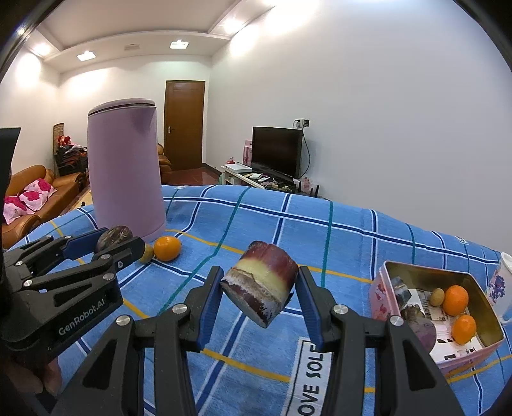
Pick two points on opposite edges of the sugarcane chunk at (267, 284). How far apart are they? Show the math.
Physical span: about 3.6 cm
Endpoints: (238, 260), (288, 302)
Apparent span = sqrt((288 - 238)^2 + (302 - 260)^2) = 65 px
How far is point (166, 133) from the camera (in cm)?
360.7
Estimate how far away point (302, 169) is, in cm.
177.6
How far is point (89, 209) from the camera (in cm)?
31.1
